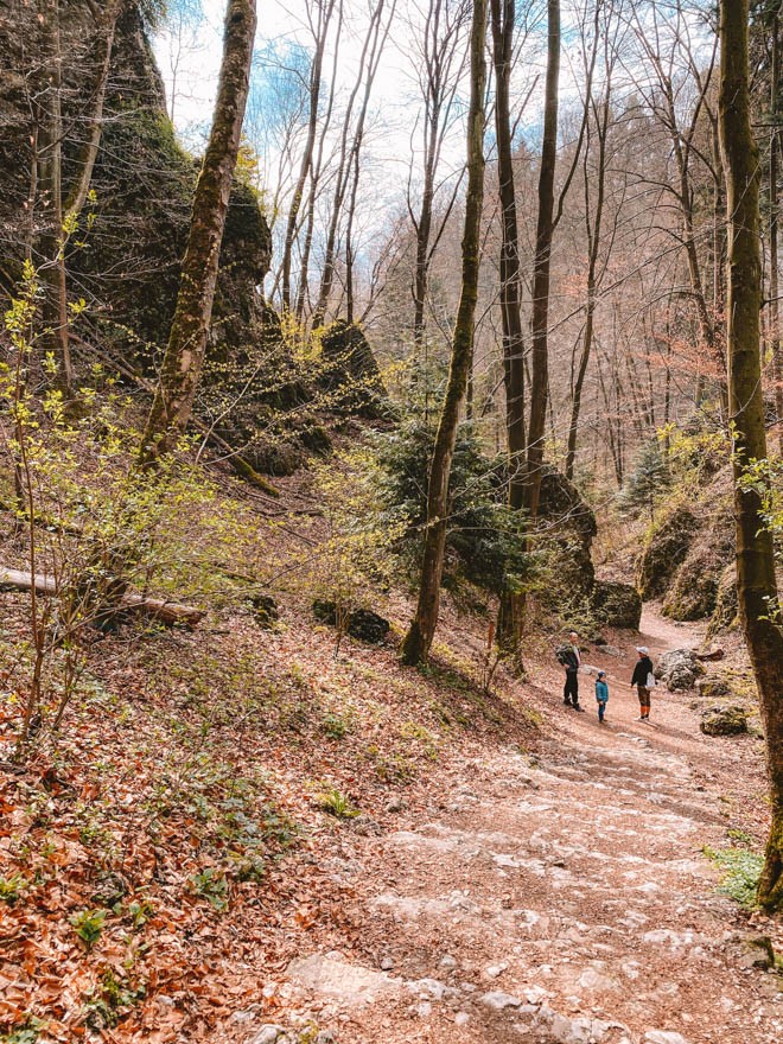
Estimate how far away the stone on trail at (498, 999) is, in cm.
277.7
